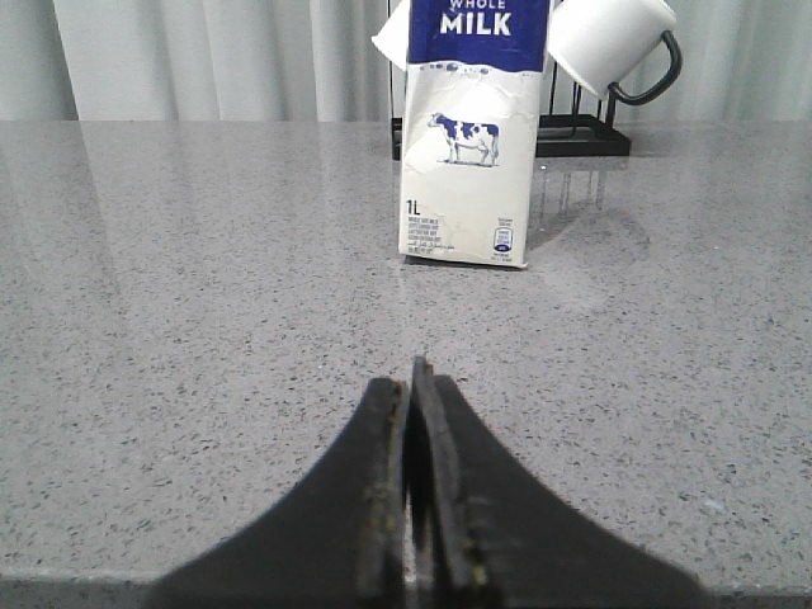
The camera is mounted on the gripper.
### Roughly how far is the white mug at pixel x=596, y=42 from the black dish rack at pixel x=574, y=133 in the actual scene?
Estimated: 0.138 m.

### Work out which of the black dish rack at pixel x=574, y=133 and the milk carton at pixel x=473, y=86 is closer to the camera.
Going with the milk carton.

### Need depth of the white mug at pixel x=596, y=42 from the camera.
0.525 m from the camera.

